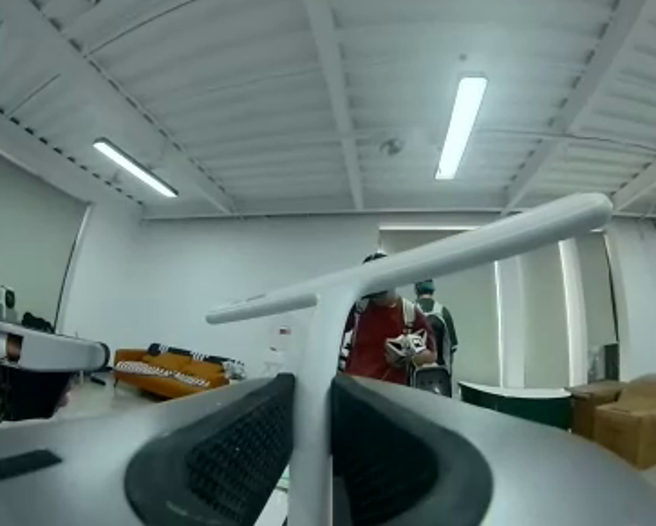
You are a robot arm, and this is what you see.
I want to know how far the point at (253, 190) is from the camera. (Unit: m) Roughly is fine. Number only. 3.6
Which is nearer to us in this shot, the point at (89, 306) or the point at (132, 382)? point at (132, 382)
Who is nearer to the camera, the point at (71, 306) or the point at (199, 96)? point at (199, 96)
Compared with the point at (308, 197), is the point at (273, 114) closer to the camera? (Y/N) Y.
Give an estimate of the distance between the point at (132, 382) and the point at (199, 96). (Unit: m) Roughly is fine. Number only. 3.3
